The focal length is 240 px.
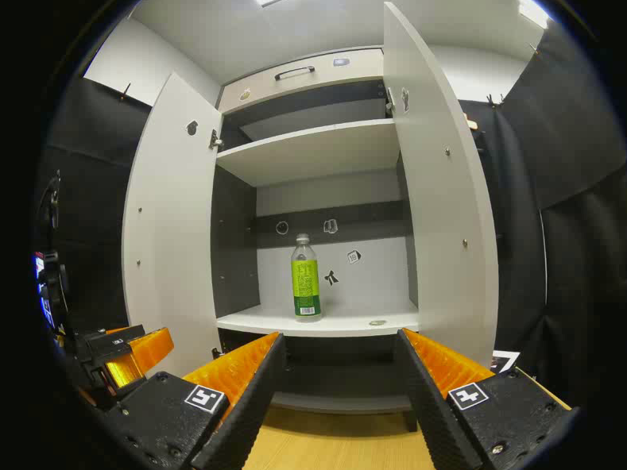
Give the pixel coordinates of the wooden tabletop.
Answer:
(340, 456)

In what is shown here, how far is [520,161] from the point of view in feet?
2.478

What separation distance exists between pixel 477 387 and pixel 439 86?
0.253 meters

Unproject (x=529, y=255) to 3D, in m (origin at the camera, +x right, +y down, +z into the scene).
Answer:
(0.963, 0.078, 0.725)

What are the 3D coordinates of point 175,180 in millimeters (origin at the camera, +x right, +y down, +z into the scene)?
(-306, -141, 445)

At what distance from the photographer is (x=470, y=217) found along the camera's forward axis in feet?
0.528

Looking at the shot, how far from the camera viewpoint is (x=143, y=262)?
35.3cm

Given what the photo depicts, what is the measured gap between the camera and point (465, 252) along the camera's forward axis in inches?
7.04

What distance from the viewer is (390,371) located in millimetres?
507

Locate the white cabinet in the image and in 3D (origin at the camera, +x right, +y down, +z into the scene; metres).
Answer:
[334,321], at (0.043, 0.215, 0.499)

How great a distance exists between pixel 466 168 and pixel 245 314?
0.650m

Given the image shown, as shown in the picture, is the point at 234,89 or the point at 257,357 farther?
the point at 234,89

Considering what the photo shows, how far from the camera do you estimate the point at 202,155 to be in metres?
0.531

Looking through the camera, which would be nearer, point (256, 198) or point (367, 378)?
point (367, 378)

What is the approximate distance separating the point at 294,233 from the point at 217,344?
452 mm

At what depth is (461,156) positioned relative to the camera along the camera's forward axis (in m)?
0.158

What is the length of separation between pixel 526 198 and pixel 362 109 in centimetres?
87.5

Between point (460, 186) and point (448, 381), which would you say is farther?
point (460, 186)

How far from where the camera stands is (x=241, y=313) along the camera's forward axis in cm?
64.2

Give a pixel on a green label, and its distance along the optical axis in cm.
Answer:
[305, 279], 54.4 cm
